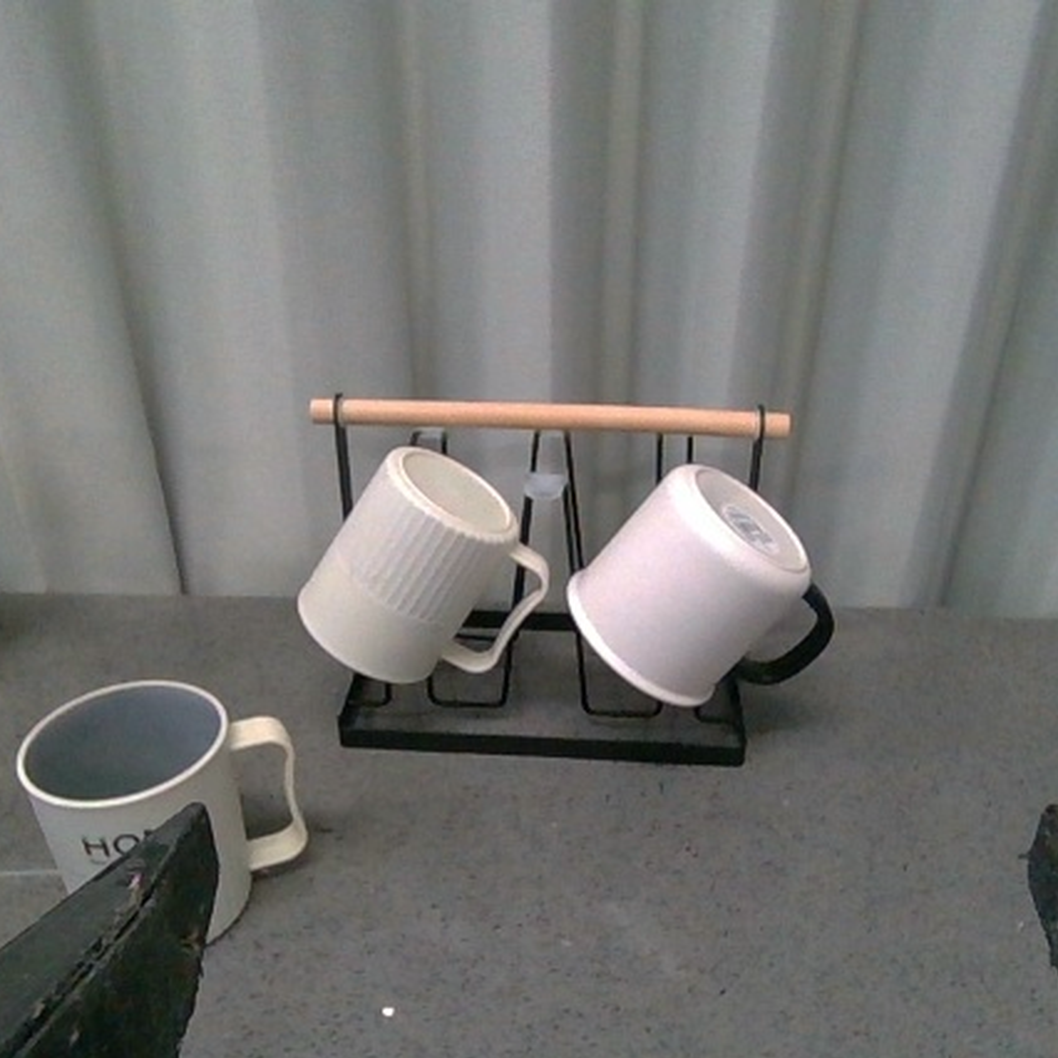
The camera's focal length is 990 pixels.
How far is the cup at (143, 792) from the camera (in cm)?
44.2
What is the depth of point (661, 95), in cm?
56.8
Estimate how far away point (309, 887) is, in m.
0.464
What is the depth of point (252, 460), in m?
0.663
